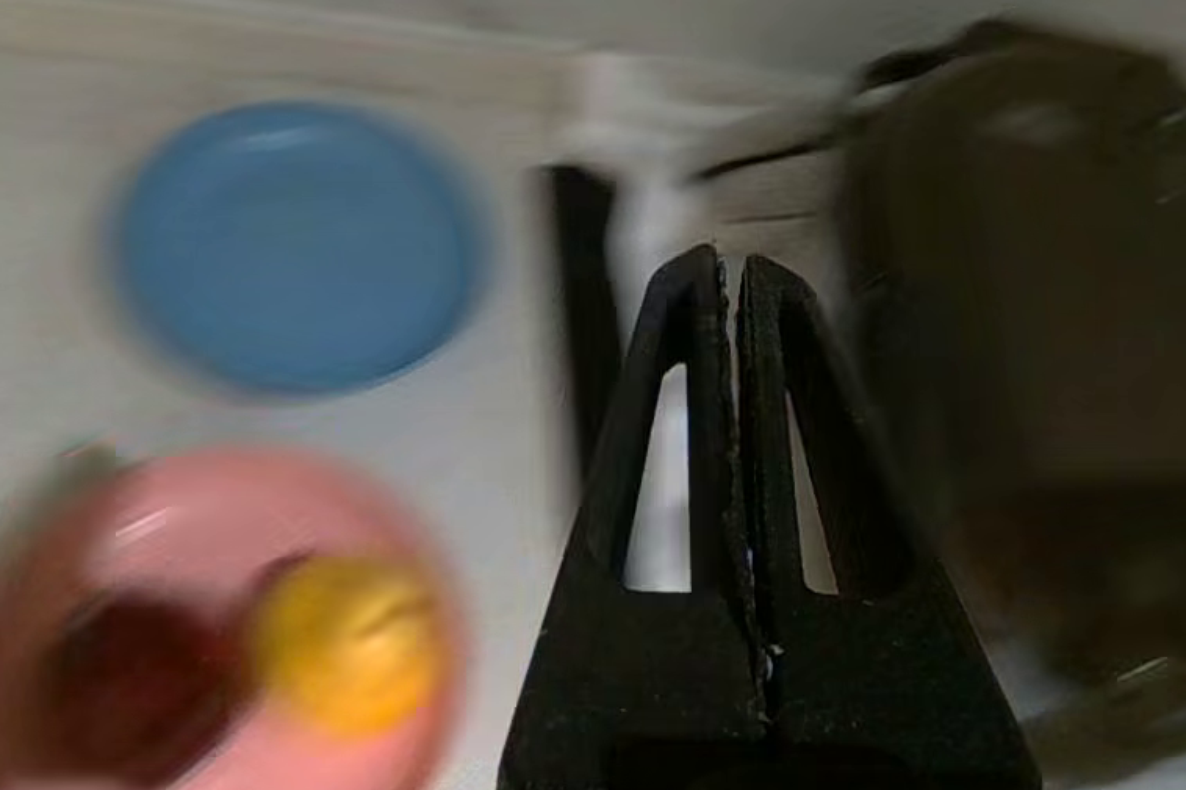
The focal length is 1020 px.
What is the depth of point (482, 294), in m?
0.595
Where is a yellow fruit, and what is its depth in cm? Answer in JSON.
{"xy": [348, 621], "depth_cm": 40.9}
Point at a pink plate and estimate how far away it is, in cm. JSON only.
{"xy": [188, 524], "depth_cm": 45.7}
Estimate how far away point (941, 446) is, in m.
0.406
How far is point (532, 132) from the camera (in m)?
0.674
